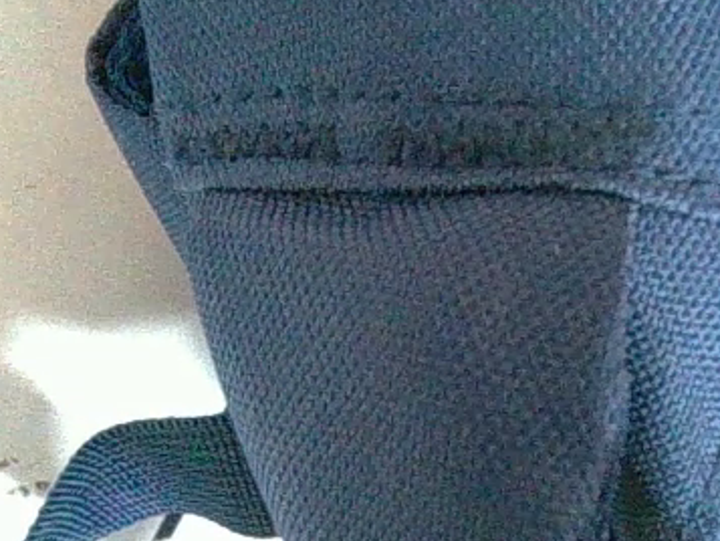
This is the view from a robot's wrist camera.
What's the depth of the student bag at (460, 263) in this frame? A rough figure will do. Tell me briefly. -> Depth: 0.06 m.
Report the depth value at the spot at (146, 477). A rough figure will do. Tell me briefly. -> The camera is 0.12 m from the spot at (146, 477).
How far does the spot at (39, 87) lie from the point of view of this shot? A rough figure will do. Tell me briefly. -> It's 0.14 m away.
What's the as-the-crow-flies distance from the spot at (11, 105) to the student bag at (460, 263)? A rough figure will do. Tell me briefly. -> Approximately 0.10 m.
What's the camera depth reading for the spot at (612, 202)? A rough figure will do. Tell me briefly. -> The camera is 0.06 m from the spot at (612, 202).
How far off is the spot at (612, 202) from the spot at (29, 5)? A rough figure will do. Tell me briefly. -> About 0.11 m.
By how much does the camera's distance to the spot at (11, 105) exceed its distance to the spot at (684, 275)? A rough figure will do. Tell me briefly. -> Around 0.08 m, I think.
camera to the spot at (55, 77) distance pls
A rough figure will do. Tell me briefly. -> Roughly 0.14 m from the viewpoint.
